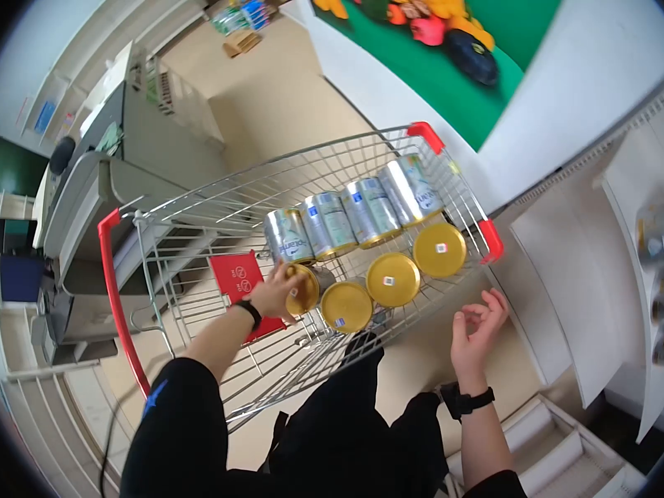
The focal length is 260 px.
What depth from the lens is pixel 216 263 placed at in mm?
570

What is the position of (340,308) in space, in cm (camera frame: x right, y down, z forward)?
(2.0, 14.3, 59.7)

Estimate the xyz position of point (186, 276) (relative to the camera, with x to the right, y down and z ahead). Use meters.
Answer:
(-0.763, 0.154, 1.172)

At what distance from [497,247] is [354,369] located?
0.489 m

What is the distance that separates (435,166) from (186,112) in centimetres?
133.2

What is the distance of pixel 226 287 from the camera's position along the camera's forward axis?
22.28 inches

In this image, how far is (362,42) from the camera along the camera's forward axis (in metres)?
0.630

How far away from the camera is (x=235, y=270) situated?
61.1 centimetres

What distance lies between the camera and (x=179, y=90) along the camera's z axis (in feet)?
3.683

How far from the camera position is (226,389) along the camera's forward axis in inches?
17.69

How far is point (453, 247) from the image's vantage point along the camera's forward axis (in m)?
0.535

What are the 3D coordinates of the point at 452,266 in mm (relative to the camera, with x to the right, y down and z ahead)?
(277, 42, 543)

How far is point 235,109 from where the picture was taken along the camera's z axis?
1534 millimetres

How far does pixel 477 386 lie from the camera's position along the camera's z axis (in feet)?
0.996

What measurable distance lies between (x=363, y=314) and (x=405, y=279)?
0.417 feet

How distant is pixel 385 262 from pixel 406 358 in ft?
2.187
